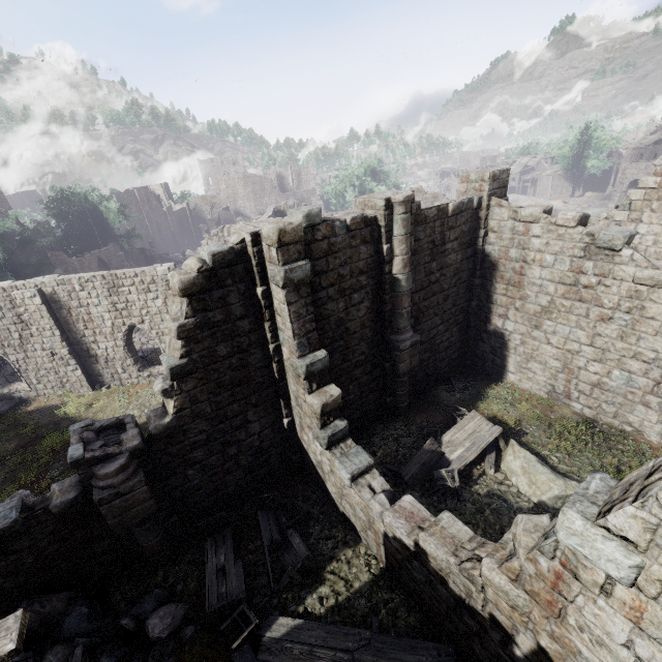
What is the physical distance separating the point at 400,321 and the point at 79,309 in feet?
53.7

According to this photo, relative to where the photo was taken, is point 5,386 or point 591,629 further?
point 5,386

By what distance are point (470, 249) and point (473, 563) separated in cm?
1095

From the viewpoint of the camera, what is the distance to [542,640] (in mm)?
4449

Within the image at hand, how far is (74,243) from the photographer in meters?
37.8

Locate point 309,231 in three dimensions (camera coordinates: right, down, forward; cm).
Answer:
(-58, -272, 902)

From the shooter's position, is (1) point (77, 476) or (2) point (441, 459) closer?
(1) point (77, 476)

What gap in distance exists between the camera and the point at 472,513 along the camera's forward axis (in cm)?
928

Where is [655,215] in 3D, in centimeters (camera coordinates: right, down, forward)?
(1231, -438, 1256)

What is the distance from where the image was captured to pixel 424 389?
579 inches

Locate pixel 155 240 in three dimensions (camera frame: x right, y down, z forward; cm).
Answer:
(-3416, -1764, 6450)

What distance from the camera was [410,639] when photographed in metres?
6.80

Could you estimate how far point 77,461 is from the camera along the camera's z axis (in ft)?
23.9

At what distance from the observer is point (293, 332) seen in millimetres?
8312

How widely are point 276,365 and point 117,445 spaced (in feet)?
13.9

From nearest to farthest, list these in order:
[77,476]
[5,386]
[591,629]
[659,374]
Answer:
[591,629] → [77,476] → [659,374] → [5,386]

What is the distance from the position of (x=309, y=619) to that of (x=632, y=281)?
12.5 meters

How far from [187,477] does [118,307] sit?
11631mm

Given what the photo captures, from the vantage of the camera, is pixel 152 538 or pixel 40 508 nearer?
pixel 40 508

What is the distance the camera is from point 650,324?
970cm

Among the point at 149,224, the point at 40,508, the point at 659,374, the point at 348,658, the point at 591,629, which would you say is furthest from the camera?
the point at 149,224

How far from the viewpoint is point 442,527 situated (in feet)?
20.4

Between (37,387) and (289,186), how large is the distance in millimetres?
63398
